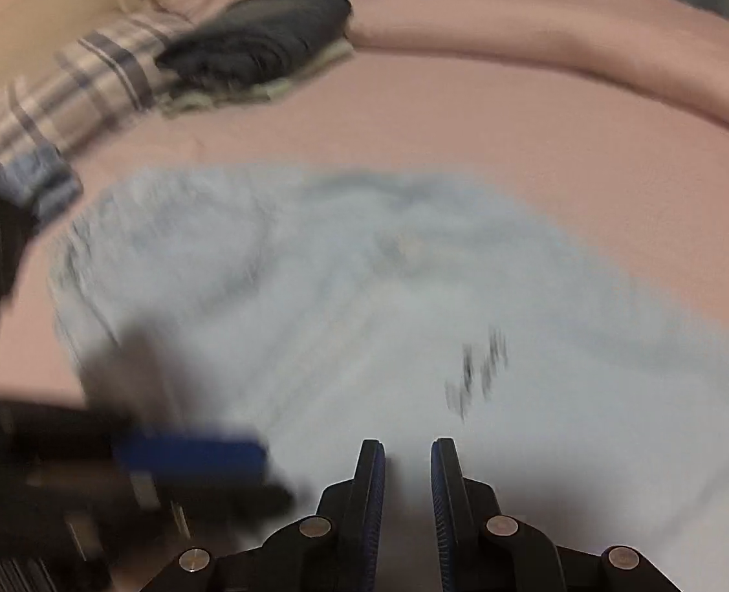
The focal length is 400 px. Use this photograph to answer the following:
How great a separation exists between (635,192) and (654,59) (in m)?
0.224

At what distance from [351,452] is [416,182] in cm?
17.0

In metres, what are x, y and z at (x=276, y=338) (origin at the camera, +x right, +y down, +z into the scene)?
(-0.037, 0.017, 0.165)

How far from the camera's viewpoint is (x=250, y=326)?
172 mm

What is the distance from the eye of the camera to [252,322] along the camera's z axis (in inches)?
6.82

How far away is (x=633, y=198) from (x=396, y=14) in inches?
15.43

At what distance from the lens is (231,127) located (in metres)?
0.376

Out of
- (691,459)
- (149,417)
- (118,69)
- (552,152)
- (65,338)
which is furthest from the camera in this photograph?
(118,69)

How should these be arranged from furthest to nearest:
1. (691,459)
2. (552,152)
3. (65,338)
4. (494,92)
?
(494,92)
(552,152)
(65,338)
(691,459)

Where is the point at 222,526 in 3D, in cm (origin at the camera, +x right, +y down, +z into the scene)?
(-5.3, 7.9, 11.9)

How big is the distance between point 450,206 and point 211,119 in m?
0.339

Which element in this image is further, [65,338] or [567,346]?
[65,338]

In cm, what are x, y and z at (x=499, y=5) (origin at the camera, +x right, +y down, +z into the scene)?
(14.2, -34.7, 35.9)

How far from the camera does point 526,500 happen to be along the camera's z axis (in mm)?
108

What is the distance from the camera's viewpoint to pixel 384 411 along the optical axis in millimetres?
136

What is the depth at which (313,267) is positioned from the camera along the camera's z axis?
189 millimetres

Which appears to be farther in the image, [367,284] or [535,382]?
[367,284]

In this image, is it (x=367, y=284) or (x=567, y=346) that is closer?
(x=567, y=346)

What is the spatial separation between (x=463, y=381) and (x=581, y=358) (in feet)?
0.168

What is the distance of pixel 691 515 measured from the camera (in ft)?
0.297

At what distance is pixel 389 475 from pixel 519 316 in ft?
0.285

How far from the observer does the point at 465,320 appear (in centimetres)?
15.7

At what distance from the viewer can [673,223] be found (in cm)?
19.1
